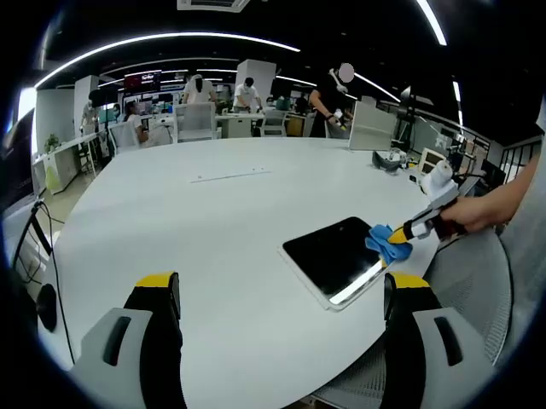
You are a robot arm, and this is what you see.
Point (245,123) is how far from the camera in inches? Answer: roughly 108.7in
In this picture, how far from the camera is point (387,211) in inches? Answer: roughly 19.8in
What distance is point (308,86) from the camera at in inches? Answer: roughly 207.8in
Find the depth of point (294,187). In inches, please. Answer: roughly 22.9in
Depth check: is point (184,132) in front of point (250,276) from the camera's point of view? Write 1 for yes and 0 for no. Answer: 0
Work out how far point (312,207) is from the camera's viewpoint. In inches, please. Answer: roughly 19.0in
